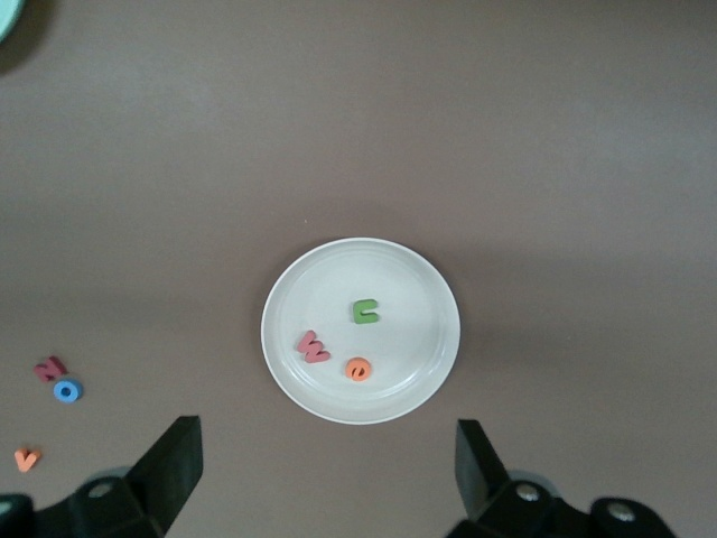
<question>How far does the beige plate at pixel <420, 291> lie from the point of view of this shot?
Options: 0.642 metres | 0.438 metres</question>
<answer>0.438 metres</answer>
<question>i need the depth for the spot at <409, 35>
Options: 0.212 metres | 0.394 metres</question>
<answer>0.394 metres</answer>
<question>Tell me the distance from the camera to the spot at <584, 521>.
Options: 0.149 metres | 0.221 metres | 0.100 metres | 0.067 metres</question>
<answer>0.100 metres</answer>
